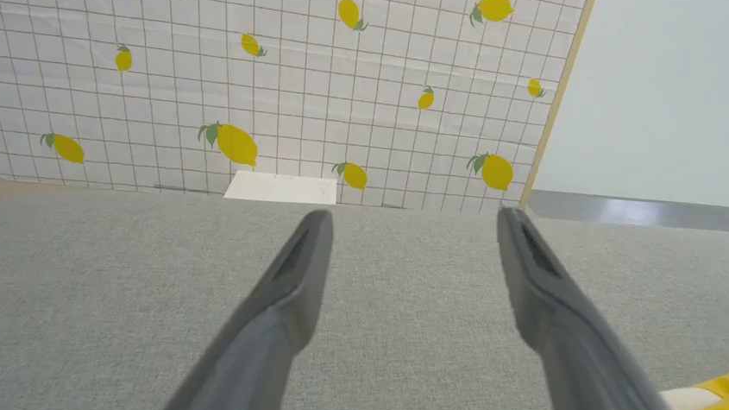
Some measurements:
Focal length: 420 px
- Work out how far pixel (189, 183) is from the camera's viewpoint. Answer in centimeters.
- about 95.3 cm
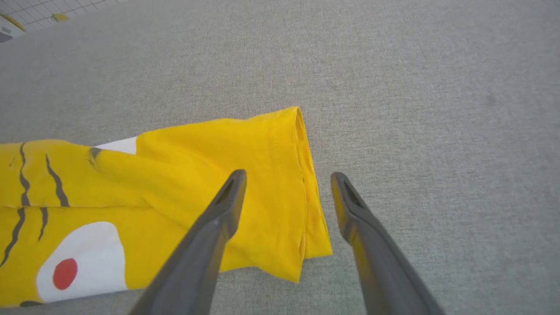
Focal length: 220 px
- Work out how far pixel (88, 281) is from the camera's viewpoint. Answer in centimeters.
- about 15.0 cm
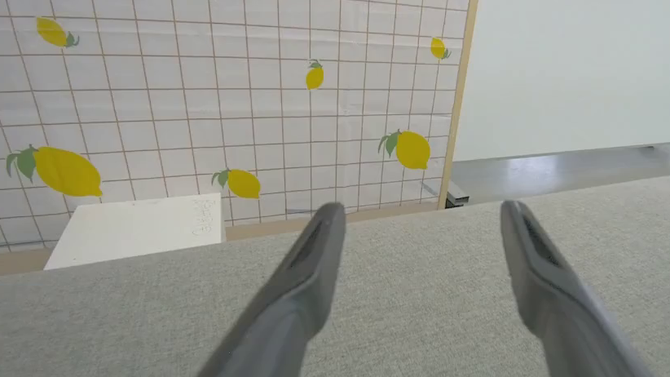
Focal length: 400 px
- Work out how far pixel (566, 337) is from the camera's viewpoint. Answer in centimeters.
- about 6.3 cm
